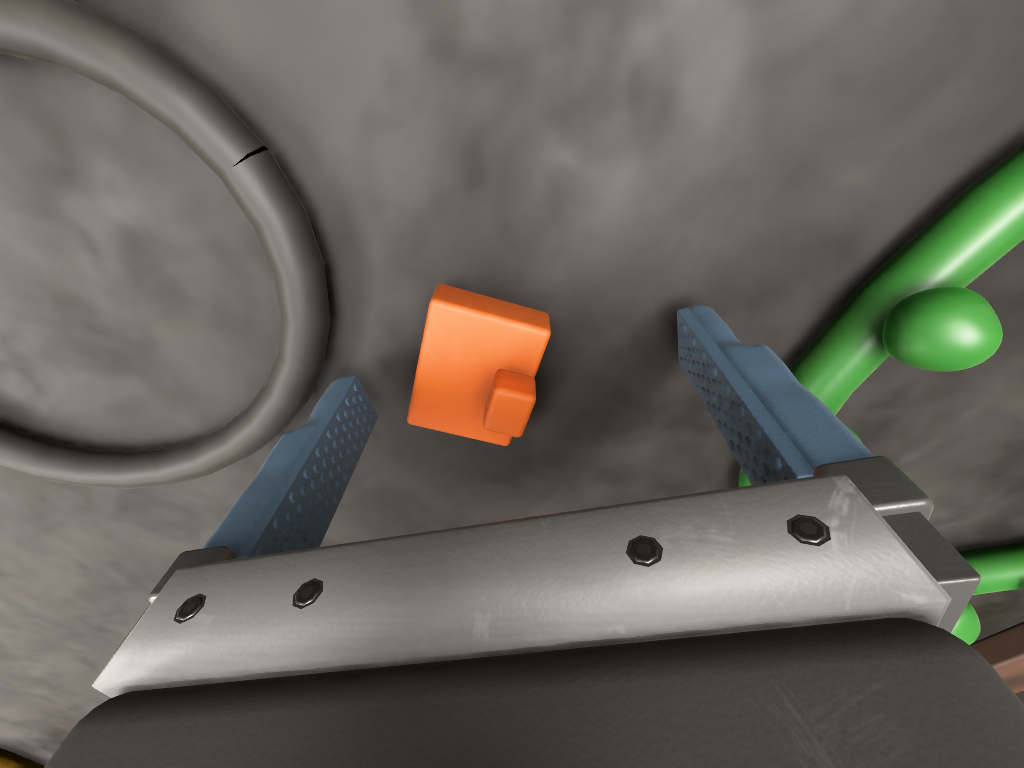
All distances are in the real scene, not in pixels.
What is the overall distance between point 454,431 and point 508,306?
0.168ft

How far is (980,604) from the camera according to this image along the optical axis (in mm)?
247

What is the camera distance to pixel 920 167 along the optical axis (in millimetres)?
127

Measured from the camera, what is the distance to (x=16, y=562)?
0.243 metres

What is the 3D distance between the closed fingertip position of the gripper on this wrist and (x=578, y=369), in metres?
0.027

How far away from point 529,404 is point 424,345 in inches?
1.56

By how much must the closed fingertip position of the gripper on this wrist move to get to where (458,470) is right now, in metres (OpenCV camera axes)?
(-0.025, 0.045, 0.043)

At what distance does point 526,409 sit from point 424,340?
0.132 ft

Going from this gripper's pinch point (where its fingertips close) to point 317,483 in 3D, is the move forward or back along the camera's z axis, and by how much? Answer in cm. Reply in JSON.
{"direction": "back", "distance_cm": 3.2}

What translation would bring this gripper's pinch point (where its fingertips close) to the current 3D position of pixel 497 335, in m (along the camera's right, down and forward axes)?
(-0.006, -0.010, -0.013)

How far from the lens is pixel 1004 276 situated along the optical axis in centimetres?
14.4

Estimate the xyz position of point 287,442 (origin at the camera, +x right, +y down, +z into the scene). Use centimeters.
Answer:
(-6.6, 1.7, 12.8)

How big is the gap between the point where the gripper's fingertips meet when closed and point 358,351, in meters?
0.060

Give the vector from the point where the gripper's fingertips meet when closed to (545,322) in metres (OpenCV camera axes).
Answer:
(0.010, -0.015, -0.009)

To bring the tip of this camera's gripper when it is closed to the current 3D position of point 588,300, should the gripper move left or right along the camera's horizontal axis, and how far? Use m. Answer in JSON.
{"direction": "right", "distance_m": 0.025}

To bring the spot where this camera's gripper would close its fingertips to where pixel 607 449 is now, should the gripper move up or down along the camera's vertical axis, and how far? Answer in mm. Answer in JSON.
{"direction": "down", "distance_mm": 34}

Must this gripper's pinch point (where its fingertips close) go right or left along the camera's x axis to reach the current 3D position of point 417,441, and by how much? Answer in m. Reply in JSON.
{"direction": "left", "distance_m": 0.041}

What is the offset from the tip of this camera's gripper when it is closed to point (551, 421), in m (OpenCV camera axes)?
(0.015, 0.021, 0.026)

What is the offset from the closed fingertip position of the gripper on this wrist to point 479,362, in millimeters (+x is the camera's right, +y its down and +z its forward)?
(-12, -1, -7)

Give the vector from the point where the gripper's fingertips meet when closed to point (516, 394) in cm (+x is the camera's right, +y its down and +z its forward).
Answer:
(0.0, 0.9, -1.6)
